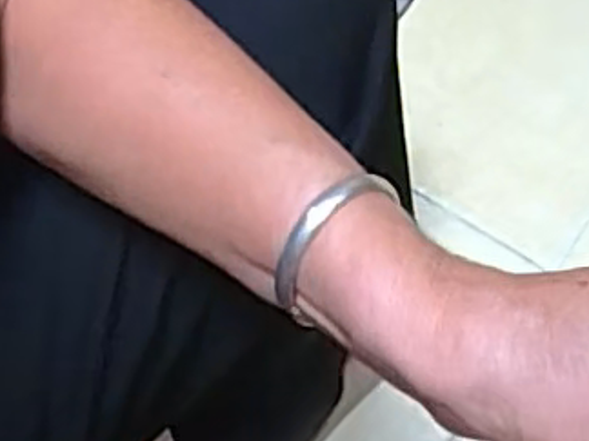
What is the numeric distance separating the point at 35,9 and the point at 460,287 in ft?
0.55

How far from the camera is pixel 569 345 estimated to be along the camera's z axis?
0.28 m

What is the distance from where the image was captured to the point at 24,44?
0.35 metres

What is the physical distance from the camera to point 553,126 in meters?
0.86

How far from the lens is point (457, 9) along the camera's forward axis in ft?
3.01

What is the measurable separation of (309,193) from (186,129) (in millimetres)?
46

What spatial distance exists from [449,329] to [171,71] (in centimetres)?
12.7

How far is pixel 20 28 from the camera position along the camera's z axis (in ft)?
1.16

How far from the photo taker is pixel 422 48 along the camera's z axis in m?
0.91

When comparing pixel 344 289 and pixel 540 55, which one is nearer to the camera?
pixel 344 289

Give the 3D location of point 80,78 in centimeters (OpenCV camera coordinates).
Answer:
(-6.9, -4.6, 34.7)

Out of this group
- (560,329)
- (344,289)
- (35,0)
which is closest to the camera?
(560,329)

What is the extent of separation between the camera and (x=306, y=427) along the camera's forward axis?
2.537 feet

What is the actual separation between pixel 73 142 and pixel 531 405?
17.4 cm

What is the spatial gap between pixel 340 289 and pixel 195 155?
0.06 meters

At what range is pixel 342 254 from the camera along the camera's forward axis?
31.7 centimetres

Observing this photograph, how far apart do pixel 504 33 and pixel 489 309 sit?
0.65 m

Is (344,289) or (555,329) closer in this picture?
(555,329)

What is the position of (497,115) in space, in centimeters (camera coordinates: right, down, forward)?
(17.1, -8.8, 86.5)

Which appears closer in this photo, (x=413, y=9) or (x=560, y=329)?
(x=560, y=329)

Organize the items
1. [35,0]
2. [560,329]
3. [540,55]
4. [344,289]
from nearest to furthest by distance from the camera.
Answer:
1. [560,329]
2. [344,289]
3. [35,0]
4. [540,55]

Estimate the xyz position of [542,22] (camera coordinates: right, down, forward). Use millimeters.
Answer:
(220, -175, 901)

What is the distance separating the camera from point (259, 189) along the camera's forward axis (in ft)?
1.08
